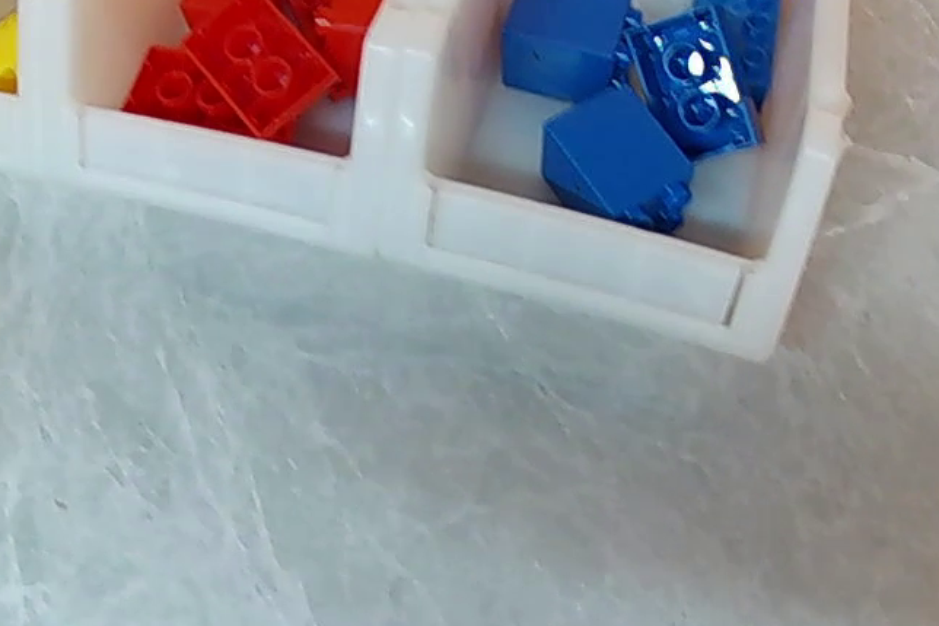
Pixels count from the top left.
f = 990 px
Is a small rightward camera yaw a good way to centre the red studded plastic brick located at (250, 50)? Format: JSON
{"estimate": "no"}
Would turning the camera right reduce the error in centring the red studded plastic brick located at (250, 50)? Format: JSON
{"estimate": "no"}
